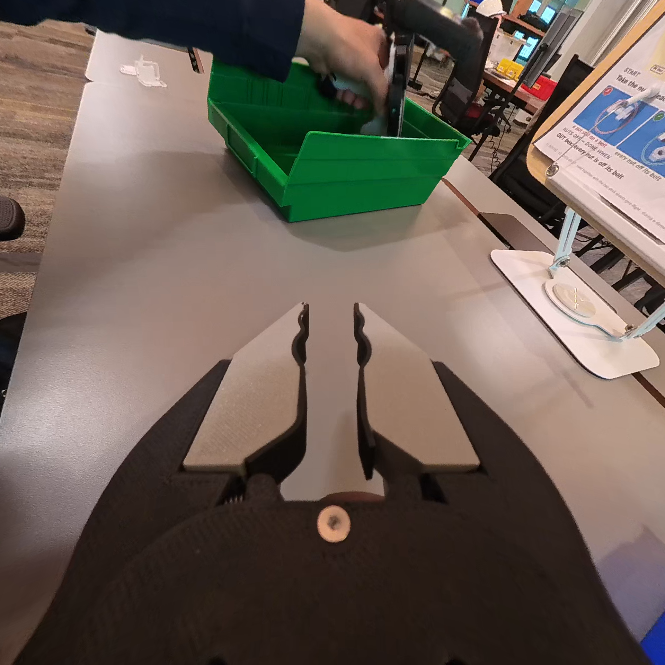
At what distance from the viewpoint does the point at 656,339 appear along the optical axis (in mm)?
419

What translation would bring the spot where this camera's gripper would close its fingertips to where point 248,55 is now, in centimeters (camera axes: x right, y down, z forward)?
(-9.3, -29.2, 15.6)

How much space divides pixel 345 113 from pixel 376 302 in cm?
37.6

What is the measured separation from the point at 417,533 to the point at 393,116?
0.481 meters

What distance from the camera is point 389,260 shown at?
0.350m

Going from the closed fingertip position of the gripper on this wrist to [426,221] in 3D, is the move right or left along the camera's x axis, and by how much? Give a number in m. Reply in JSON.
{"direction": "right", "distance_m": 0.150}

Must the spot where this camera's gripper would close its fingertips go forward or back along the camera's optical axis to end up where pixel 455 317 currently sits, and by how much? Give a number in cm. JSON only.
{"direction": "forward", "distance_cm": 16.5}

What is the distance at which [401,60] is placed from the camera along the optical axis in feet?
1.138

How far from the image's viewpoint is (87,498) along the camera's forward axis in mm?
145

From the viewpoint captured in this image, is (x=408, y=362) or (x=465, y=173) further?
(x=465, y=173)

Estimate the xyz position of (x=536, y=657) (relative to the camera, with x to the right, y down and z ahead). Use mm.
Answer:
(27, 43, 37)

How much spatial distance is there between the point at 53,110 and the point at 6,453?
2.489 metres

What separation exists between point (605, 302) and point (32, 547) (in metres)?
0.672

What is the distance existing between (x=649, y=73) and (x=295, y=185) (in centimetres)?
36.5

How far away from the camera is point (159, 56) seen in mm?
544

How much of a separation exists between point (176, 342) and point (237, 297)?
2.54 inches

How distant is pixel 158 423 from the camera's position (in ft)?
0.239

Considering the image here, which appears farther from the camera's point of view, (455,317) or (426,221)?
(426,221)

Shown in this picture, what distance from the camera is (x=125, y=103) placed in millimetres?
399

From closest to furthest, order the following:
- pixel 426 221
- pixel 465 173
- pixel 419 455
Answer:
pixel 419 455
pixel 426 221
pixel 465 173

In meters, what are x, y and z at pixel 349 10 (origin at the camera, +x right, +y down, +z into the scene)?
(0.102, -1.954, 1.695)

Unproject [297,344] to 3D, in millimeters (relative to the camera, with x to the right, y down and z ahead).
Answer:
(-13, 5, 103)

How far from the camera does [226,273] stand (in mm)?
264

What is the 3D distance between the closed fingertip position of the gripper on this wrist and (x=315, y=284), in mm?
140

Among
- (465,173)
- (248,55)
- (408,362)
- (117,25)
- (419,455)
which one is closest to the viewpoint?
(419,455)

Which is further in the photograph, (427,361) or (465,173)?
(465,173)

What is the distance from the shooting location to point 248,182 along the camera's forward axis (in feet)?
1.202
